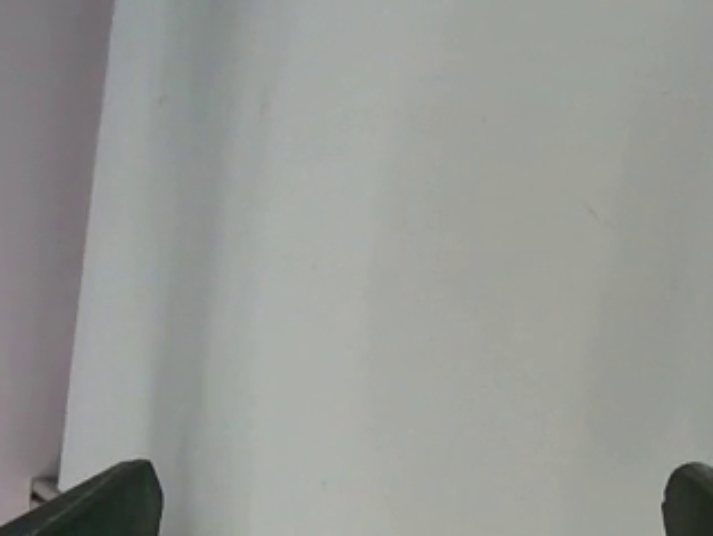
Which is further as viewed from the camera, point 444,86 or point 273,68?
point 273,68

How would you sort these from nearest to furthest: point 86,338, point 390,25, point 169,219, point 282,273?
1. point 390,25
2. point 282,273
3. point 169,219
4. point 86,338

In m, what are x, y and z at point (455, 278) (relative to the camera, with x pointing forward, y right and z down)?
(0.426, 0.048, 0.005)

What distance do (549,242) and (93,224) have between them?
0.485m

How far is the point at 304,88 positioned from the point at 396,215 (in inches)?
4.84

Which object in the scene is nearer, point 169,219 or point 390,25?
point 390,25

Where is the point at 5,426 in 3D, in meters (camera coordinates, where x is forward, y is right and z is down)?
(0.776, -0.306, 0.139)

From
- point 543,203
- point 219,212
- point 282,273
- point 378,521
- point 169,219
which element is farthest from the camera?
point 169,219

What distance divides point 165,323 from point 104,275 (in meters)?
0.114

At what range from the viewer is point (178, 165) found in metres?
0.656

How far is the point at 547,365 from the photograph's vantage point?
1.231ft

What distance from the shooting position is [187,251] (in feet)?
2.075

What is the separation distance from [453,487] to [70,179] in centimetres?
52.2

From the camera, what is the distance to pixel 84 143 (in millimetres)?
809

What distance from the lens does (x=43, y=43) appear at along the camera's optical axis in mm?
783

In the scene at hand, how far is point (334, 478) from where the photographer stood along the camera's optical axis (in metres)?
0.477

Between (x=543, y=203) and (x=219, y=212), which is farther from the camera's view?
(x=219, y=212)

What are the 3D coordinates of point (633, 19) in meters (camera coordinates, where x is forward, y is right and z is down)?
(0.368, 0.114, -0.101)

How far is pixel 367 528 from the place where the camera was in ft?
1.476

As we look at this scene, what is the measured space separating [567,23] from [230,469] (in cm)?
33.3

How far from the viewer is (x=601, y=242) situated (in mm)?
364

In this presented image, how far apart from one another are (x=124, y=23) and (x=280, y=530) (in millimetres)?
450

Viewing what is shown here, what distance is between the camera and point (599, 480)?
34.6 cm
